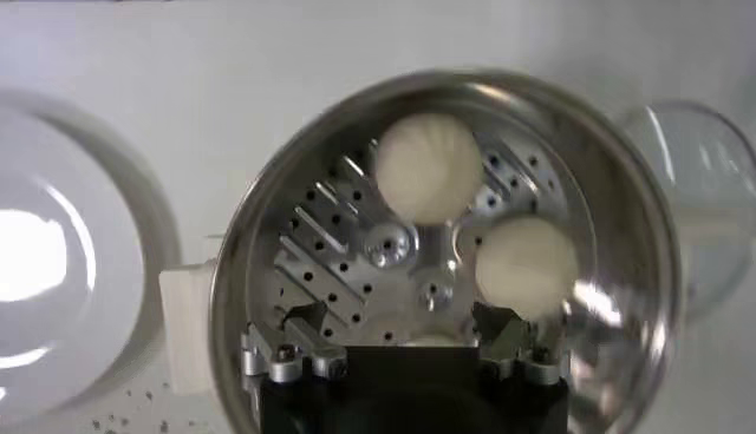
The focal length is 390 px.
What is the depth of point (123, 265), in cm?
39.0
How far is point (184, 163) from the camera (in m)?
0.400
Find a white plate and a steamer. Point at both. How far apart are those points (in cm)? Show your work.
White plate: pixel (47, 270), depth ≈ 39.3 cm
Steamer: pixel (614, 270), depth ≈ 30.6 cm
Offset in the image plane ≈ 52.8 cm
Depth offset = 39.3 − 30.6 = 8.7 cm
Total distance = √(offset in the image plane² + depth offset²) = √(52.8² + 8.7²) = 53.5 cm
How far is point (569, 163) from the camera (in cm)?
29.5
